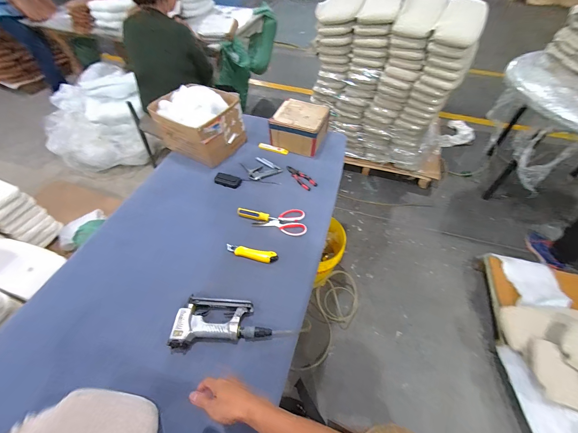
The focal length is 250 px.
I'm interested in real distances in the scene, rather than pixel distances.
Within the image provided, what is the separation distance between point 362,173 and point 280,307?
64.52 inches

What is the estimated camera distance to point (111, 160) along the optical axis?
2.163 metres

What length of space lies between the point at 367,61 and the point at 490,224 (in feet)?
4.875

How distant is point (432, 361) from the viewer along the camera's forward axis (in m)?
1.280

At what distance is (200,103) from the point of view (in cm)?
103.5

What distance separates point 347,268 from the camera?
1.737 metres

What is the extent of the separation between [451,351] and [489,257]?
2.148 feet

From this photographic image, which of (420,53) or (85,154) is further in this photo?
(85,154)

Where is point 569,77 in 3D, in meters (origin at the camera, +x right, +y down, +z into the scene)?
(1.704, -0.844, 1.547)

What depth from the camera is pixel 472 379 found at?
4.115ft

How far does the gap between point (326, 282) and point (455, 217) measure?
4.071 ft

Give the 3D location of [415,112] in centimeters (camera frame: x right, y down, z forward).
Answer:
(80.9, -66.9, 163.1)

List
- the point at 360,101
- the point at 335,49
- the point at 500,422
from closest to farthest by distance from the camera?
the point at 500,422
the point at 335,49
the point at 360,101

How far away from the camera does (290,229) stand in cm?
88.3

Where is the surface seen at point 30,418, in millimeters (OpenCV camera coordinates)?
(-530, 415, 520)

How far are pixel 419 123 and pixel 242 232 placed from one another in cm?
148.0

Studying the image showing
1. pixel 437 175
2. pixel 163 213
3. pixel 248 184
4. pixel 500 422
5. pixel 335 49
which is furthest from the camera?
pixel 437 175

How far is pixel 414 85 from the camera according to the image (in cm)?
151.6

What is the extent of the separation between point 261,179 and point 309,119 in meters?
0.323

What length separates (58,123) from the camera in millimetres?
2022

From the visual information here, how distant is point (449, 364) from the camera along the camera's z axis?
1276mm

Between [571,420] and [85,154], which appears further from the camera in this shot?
[85,154]

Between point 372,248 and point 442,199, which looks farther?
point 442,199
